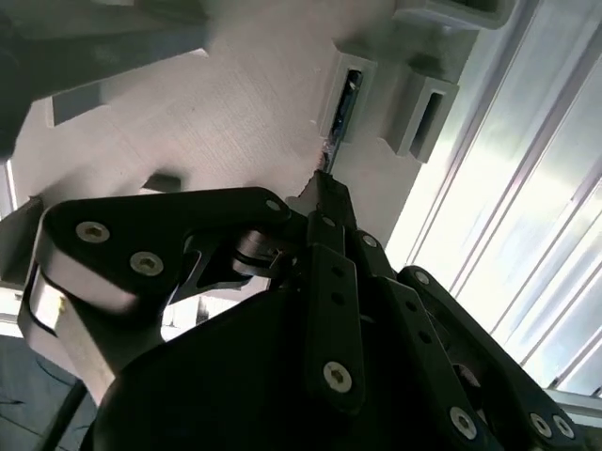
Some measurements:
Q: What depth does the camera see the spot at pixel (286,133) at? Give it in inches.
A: 7.2 in from the camera.
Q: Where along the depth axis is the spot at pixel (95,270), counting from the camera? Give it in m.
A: 0.070 m.
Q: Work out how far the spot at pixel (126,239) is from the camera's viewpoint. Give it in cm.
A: It's 8.0 cm away.
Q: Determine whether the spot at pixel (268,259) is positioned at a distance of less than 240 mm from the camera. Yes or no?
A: Yes.
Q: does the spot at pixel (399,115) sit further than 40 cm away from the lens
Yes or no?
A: No.
